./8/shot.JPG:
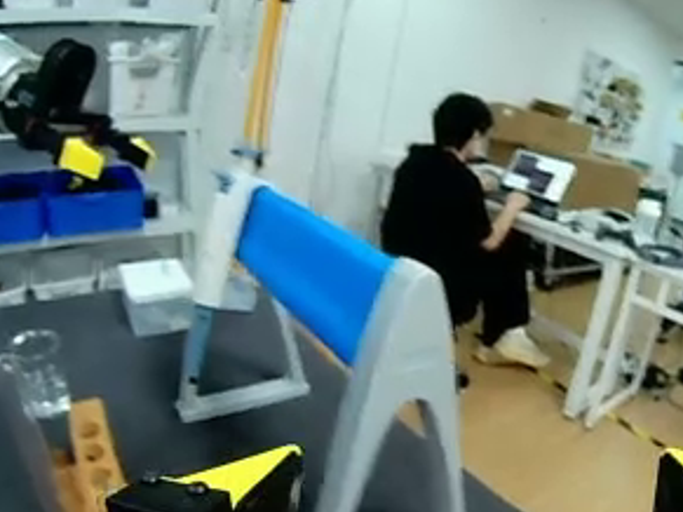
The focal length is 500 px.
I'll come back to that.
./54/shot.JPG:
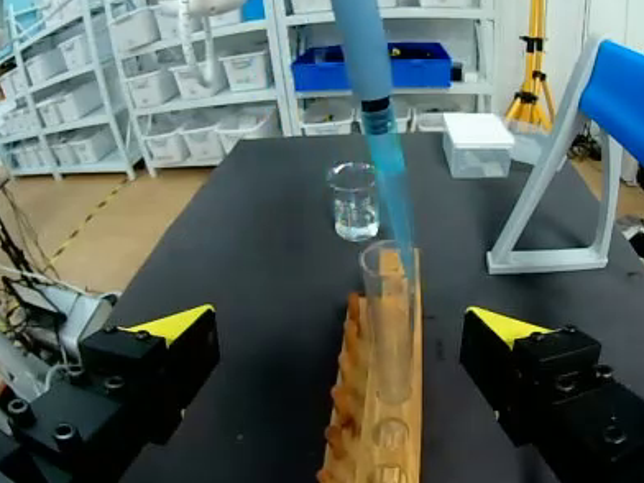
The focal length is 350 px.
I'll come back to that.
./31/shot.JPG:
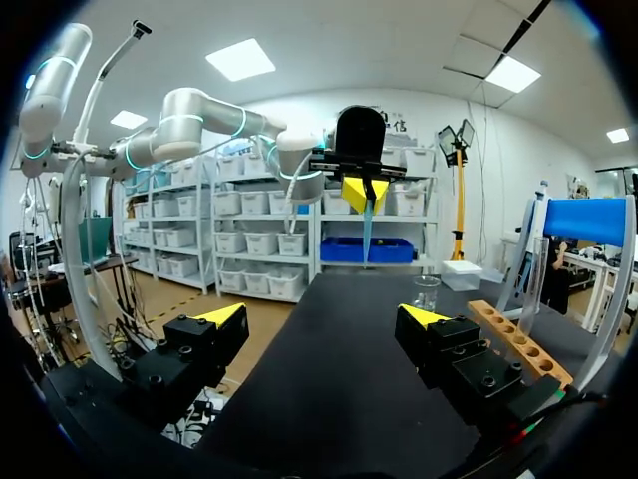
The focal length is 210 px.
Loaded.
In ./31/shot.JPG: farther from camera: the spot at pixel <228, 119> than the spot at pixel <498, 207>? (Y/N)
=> N
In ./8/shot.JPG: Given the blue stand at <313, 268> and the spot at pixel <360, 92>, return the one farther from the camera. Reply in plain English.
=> The spot at pixel <360, 92> is the more distant one.
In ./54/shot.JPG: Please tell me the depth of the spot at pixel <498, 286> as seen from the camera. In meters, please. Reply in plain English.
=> Its depth is about 0.35 metres.
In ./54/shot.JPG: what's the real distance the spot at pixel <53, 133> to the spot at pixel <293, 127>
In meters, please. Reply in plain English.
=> Straight line: 2.71 metres.
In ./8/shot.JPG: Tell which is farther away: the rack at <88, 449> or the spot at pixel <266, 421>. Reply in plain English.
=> The spot at pixel <266, 421>, I'd say.
